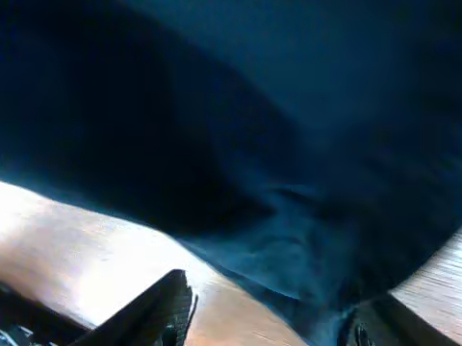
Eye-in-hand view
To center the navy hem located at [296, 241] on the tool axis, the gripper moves 1.1 centimeters to the right and 0.6 centimeters up.
